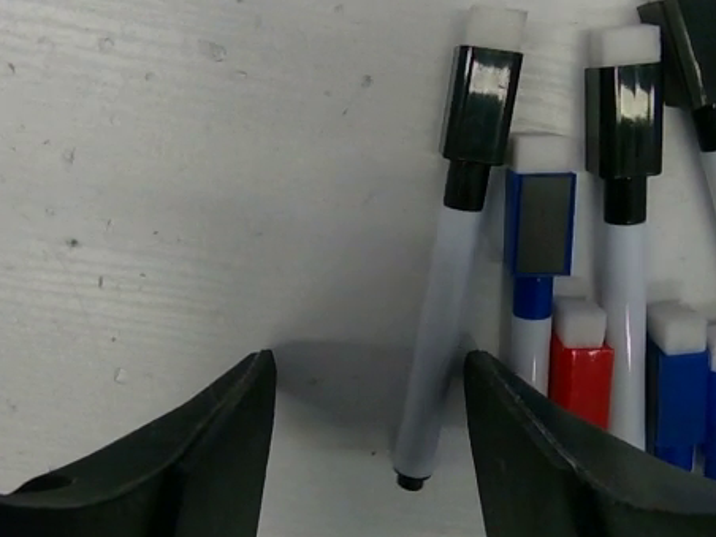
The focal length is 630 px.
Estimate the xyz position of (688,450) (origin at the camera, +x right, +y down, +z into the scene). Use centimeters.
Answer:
(7.8, 4.3, 14.5)

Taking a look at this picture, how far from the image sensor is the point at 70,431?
0.530 ft

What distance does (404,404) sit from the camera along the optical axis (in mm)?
154

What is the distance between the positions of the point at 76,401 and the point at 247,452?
7.0cm

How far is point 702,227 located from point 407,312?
0.232 ft

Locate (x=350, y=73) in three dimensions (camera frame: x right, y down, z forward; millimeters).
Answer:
(-2, -42, 134)

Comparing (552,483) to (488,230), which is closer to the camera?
(552,483)

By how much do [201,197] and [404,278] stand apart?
0.05 m

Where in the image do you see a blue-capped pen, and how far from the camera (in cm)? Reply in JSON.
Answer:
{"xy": [544, 224], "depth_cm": 13.0}

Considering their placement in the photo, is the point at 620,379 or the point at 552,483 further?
the point at 620,379

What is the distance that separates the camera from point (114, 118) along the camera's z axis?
138 mm

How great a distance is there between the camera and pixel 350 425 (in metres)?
0.16

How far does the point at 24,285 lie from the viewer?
0.494 ft

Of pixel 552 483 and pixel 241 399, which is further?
pixel 241 399

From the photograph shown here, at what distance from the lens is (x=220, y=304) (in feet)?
0.49

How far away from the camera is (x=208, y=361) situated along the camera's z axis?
15.5 cm

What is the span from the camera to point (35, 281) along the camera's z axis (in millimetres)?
150

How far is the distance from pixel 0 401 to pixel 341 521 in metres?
0.09
